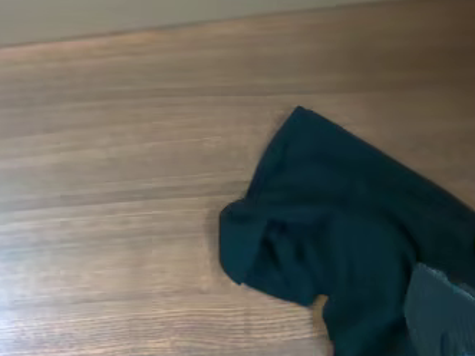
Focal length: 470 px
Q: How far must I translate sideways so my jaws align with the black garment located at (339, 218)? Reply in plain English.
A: Maybe 0.130 m to the right.
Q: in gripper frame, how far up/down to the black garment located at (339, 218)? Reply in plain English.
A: It's 0.189 m down.
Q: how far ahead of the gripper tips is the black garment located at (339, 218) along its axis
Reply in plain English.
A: 0.273 m along the approach axis.
